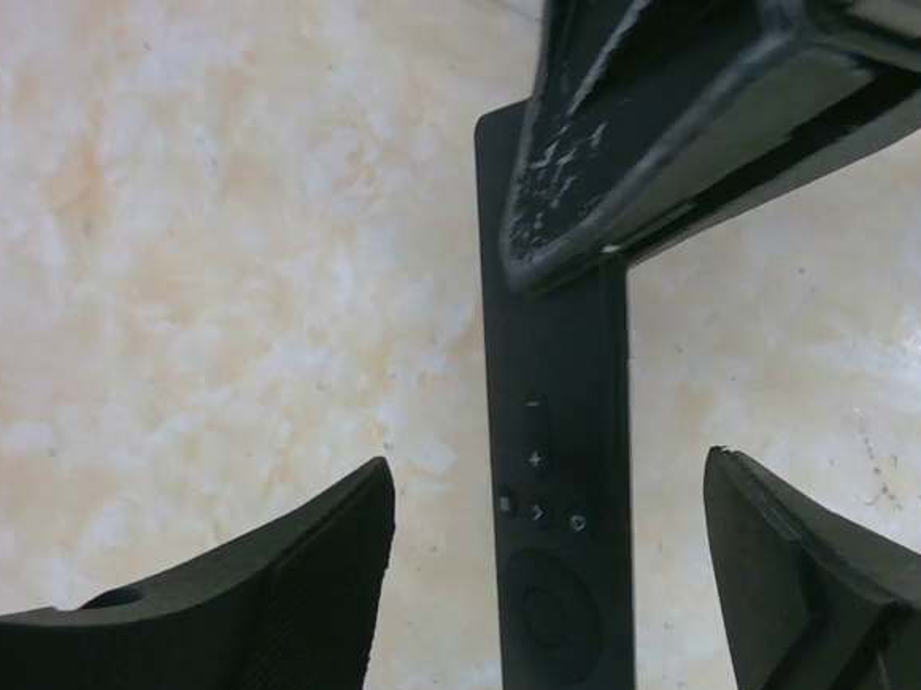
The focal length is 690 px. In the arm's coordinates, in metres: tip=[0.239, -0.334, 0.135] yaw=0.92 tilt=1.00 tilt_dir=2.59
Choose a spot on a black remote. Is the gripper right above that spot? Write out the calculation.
Black remote: at (559, 508)
Going straight down, the gripper lands at: (560, 469)
Error right in the picture ≈ -0.001 m
Error up in the picture ≈ -0.009 m
Picture right, in the arm's axes = (cos(yaw), sin(yaw)) = (cos(0.92), sin(0.92)) = (0.606, 0.796)
Picture up, in the arm's axes = (-sin(yaw), cos(yaw)) = (-0.796, 0.606)
Move = error right × picture right + error up × picture up = -0.001 × (0.606, 0.796) + (-0.009) × (-0.796, 0.606) = (0.007, -0.006) m
Goal = tip + move = (0.239, -0.334) + (0.007, -0.006) = (0.246, -0.340) m
Distance to move = √(0.007² + (-0.006)²) = 0.009 m
Lined up (within 0.02 m)? 0.009 < 0.02, so yes
